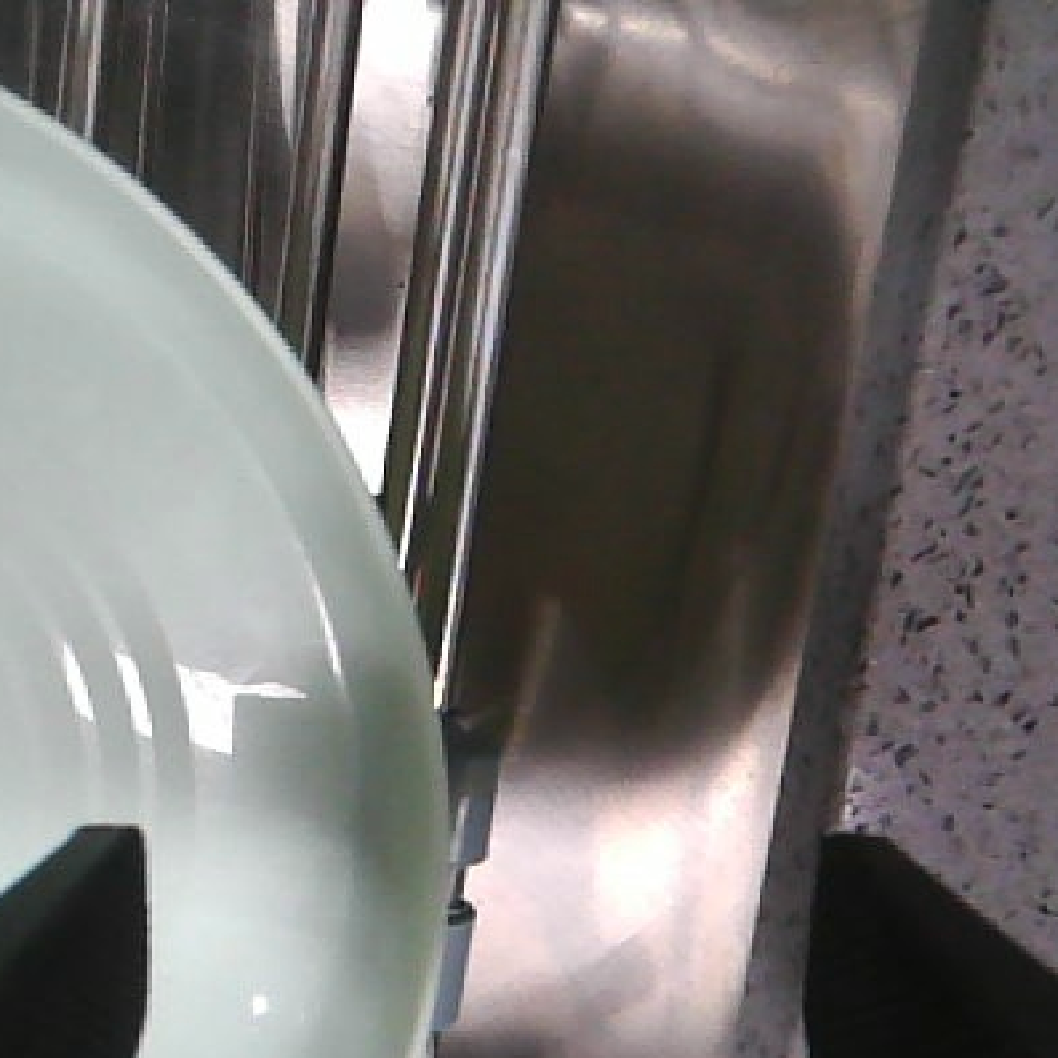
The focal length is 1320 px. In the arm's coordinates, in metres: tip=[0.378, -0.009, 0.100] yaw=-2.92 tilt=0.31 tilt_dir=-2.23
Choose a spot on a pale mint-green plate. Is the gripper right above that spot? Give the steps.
Pale mint-green plate: at (17, 560)
Going straight down, the gripper lands at: (427, 832)
Gap right in the image: about -0.045 m
Gap up in the image: about 0.026 m
Image right, in the arm's axes = (cos(yaw), sin(yaw)) = (cos(-2.92), sin(-2.92)) = (-0.976, -0.220)
Image up, in the arm's axes = (-sin(yaw), cos(yaw)) = (0.220, -0.976)
Move = gap right * image right + gap up * image up = -0.045 * (-0.976, -0.220) + 0.026 * (0.220, -0.976) = (0.050, -0.015) m
Goal = tip + move = (0.378, -0.009) + (0.050, -0.015) = (0.428, -0.024) m
Length of the move = sqrt(0.050^2 + (-0.015)^2) = 0.052 m
Lined up (within 0.02 m)? 0.052 >= 0.02, so no
